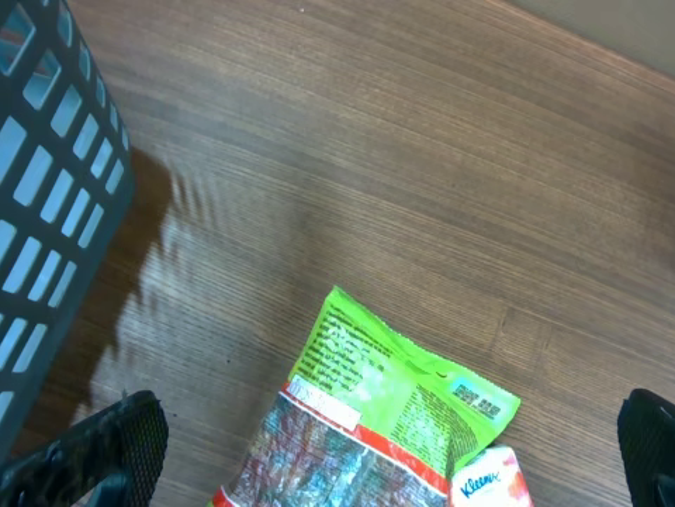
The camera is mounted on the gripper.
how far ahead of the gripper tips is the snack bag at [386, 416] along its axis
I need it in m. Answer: 0.130 m
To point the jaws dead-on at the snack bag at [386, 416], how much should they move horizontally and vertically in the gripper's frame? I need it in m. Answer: 0.004 m left and 0.133 m down
